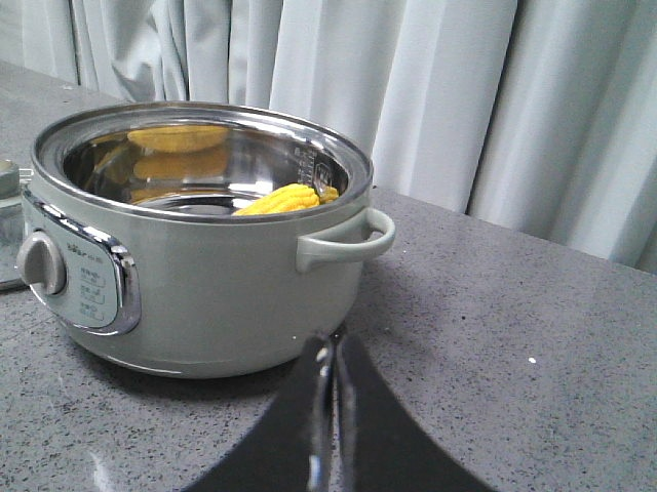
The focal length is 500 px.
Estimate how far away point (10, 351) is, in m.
0.354
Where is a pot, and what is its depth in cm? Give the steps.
Location: (171, 286)
Edge pixels: (25, 226), (376, 256)
Size in the image = sqrt((376 - 25)**2 + (256 - 226)**2) = 352 px
Real size ~ 21.8 cm
Depth = focal length * real size / size in the image = 500 * 21.8 / 352 = 31.0 cm
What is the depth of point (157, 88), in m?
0.878
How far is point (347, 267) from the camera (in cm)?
34.6
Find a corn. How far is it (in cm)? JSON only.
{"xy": [293, 197], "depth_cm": 41.9}
